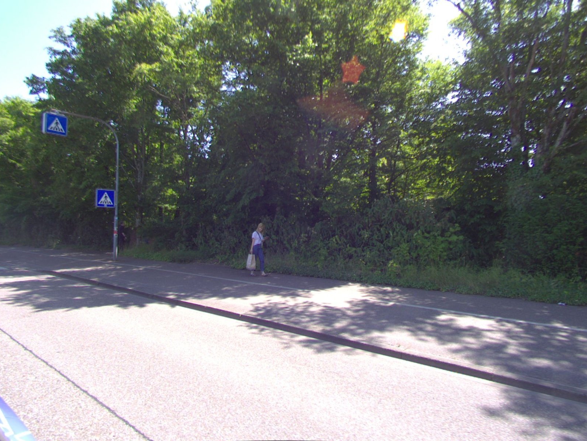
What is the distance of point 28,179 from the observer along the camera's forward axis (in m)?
30.2

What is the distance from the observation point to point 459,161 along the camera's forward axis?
11.6 meters

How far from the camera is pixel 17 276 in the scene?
42.7ft

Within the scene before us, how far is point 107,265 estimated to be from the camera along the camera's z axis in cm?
1559

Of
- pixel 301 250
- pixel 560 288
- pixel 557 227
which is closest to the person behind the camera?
pixel 560 288

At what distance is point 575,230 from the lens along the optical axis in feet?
25.7

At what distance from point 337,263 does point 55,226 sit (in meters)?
25.7

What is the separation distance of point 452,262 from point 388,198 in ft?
12.0

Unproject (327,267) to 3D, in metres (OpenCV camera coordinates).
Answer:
(1.01, 1.37, 10.96)

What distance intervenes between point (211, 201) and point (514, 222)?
11881 mm

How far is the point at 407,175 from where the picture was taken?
614 inches

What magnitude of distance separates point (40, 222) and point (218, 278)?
2652 centimetres

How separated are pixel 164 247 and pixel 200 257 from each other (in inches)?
117

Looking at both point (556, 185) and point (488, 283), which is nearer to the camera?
point (488, 283)

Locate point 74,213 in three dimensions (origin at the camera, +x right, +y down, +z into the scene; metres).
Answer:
(-14.10, -0.45, 23.16)

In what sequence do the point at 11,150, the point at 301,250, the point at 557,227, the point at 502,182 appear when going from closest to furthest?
the point at 557,227 < the point at 502,182 < the point at 301,250 < the point at 11,150

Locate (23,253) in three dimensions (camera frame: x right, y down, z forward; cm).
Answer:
(-1837, 216, 2440)

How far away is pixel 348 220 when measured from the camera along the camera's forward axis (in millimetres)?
12424

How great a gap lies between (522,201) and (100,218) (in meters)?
26.8

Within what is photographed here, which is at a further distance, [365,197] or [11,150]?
[11,150]

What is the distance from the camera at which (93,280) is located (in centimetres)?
1093

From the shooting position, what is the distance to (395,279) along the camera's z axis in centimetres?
940

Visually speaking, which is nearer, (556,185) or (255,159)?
(556,185)
